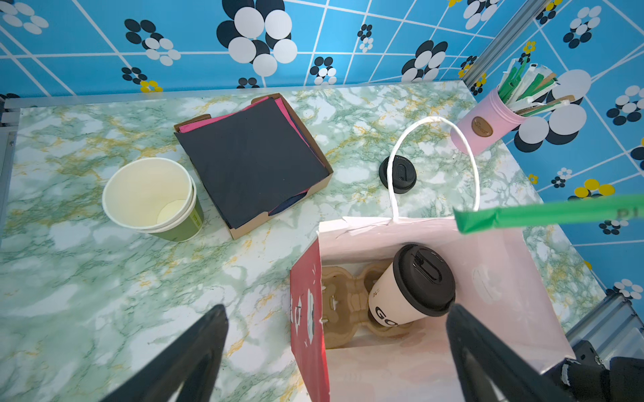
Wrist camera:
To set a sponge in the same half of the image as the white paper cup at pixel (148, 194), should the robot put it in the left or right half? left
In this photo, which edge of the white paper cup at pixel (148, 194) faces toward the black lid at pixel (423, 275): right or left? right
